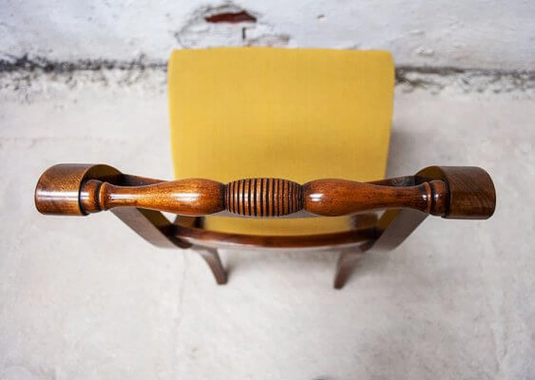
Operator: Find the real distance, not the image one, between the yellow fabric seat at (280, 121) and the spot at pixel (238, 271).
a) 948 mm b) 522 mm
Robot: b
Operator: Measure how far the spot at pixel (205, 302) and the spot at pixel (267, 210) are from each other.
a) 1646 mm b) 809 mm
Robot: b
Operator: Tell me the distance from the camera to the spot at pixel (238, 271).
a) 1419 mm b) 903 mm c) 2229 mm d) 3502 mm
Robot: a
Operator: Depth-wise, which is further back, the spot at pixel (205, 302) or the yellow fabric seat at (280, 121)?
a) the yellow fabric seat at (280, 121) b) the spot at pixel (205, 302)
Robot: b
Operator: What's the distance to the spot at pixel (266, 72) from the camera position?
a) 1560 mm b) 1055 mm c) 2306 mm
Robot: b
